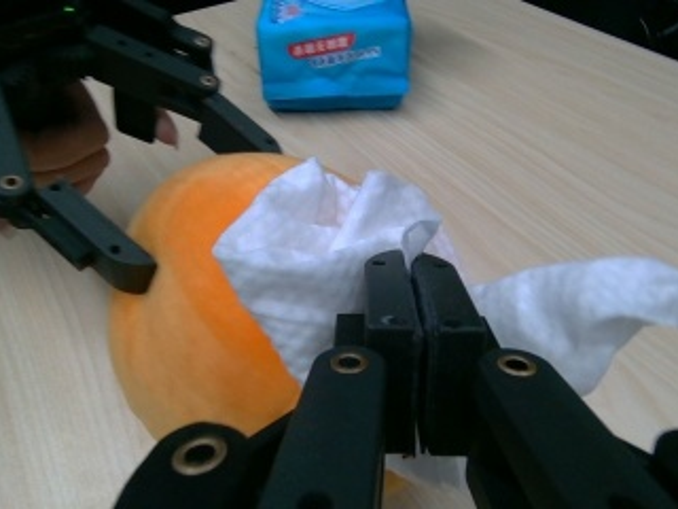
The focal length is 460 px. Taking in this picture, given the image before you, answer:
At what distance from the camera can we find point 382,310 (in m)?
0.08

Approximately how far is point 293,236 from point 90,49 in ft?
0.42

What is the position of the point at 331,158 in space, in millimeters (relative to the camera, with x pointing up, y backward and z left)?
(68, -327, 5)

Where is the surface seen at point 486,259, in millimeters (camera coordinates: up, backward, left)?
(-3, -261, -85)

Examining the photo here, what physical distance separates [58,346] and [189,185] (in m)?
0.13

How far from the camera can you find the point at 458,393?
74 mm

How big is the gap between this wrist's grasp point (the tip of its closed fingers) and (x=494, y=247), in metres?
0.17

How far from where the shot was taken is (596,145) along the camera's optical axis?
1.097ft

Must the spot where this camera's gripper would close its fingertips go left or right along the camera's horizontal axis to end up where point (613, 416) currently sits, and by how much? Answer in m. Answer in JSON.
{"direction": "right", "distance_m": 0.108}

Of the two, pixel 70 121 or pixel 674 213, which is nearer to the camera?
pixel 70 121

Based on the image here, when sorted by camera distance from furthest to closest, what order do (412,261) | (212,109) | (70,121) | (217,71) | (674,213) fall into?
(217,71) → (674,213) → (70,121) → (212,109) → (412,261)

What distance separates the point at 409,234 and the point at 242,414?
6.1 centimetres

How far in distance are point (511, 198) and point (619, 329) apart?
0.741ft

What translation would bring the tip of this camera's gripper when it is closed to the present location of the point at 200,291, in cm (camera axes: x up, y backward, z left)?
(-0.4, -1.5, 5.2)

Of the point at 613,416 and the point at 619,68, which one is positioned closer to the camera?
the point at 613,416

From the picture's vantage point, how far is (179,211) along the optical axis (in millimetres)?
151

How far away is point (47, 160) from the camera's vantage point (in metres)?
0.20

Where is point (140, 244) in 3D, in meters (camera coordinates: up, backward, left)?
(0.003, -0.159, 0.067)

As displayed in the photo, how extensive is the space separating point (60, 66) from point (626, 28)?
177.3cm

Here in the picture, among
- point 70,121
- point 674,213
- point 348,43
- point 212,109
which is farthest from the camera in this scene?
point 348,43

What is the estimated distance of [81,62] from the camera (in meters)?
0.18

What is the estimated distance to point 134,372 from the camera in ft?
0.49

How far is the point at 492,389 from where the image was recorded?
0.06 m

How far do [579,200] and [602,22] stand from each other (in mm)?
1528

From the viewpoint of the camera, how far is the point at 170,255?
0.14 m

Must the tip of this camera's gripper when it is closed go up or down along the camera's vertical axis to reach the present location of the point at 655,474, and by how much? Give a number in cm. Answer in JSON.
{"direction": "down", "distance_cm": 2.0}
